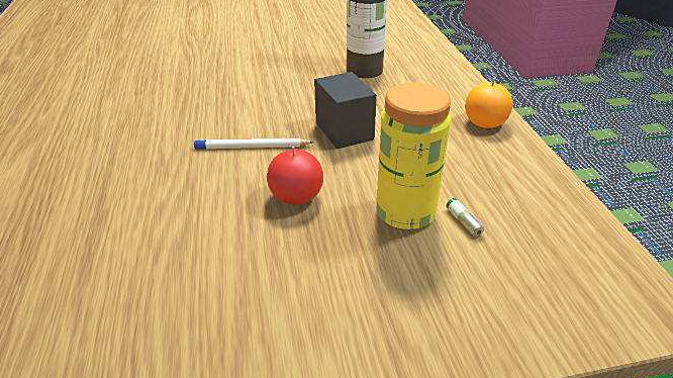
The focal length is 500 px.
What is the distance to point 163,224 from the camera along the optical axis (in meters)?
0.529

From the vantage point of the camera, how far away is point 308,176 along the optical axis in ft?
1.707

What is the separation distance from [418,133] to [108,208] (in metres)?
0.342

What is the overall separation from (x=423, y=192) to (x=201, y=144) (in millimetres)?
298

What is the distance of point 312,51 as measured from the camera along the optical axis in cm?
88.3

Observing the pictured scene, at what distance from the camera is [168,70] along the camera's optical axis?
821 mm

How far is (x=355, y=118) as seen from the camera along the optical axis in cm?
62.3

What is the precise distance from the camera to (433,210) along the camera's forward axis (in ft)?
1.674

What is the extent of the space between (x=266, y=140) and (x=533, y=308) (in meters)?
0.368

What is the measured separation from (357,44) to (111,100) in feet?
1.204

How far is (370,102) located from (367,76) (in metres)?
0.193

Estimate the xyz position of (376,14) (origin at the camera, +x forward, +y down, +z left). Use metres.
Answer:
(0.740, -0.255, -0.059)

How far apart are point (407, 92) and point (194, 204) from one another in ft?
0.856

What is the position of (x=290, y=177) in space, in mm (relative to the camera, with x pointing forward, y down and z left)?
(516, -12, 46)

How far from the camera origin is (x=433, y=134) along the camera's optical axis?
17.52 inches

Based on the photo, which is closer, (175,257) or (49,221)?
(175,257)

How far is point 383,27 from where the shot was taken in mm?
764

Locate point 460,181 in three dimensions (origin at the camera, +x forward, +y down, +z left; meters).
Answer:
(0.585, -0.009, -0.145)

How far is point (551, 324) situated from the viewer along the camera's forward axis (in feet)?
1.388
